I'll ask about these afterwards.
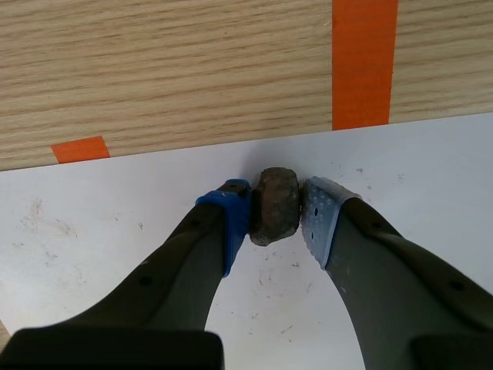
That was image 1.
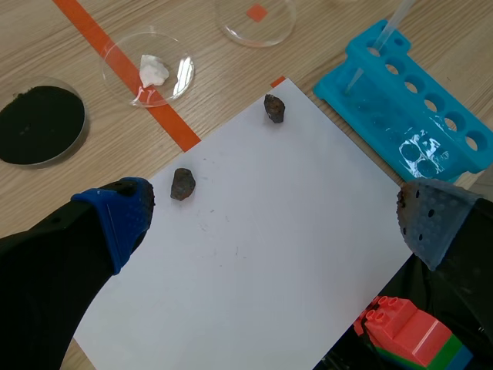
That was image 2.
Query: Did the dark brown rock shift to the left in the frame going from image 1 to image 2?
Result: yes
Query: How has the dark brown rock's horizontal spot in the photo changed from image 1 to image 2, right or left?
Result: left
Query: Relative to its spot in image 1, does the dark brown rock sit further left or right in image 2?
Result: left
